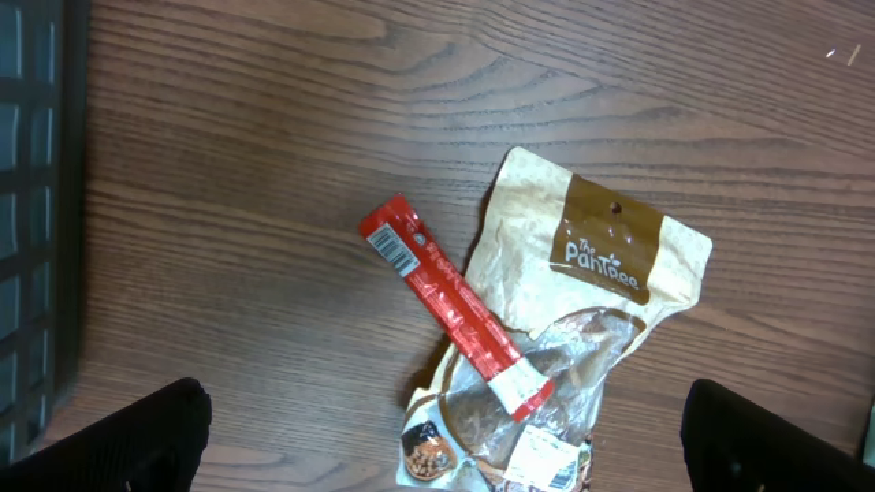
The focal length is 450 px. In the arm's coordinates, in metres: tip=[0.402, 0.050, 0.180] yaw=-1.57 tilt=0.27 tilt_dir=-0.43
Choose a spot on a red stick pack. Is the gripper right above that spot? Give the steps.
Red stick pack: pixel (393, 230)
Going straight down, the gripper lands at: (404, 242)
Error right in the image ≈ -0.007 m
Error up in the image ≈ 0.007 m
Image right, in the arm's axes = (cos(yaw), sin(yaw)) = (cos(-1.57), sin(-1.57)) = (0.001, -1.000)
Image up, in the arm's axes = (-sin(yaw), cos(yaw)) = (1.000, 0.001)
Move = error right × image right + error up × image up = -0.007 × (0.001, -1.000) + 0.007 × (1.000, 0.001) = (0.007, 0.007) m
Goal = tip + move = (0.402, 0.050) + (0.007, 0.007) = (0.409, 0.057) m
Length of the move = √(0.007² + 0.007²) = 0.010 m
Lined up (within 0.02 m)? 0.010 < 0.02, so yes
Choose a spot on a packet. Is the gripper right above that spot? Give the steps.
Packet: pixel (588, 264)
Going straight down, the gripper lands at: (404, 242)
Error right in the image ≈ 0.107 m
Error up in the image ≈ -0.011 m
Image right, in the arm's axes = (cos(yaw), sin(yaw)) = (cos(-1.57), sin(-1.57)) = (0.001, -1.000)
Image up, in the arm's axes = (-sin(yaw), cos(yaw)) = (1.000, 0.001)
Move = error right × image right + error up × image up = 0.107 × (0.001, -1.000) + (-0.011) × (1.000, 0.001) = (-0.011, -0.107) m
Goal = tip + move = (0.402, 0.050) + (-0.011, -0.107) = (0.391, -0.057) m
Length of the move = √((-0.011)² + (-0.107)²) = 0.108 m
Lined up (within 0.02 m)? 0.108 ≥ 0.02, so no
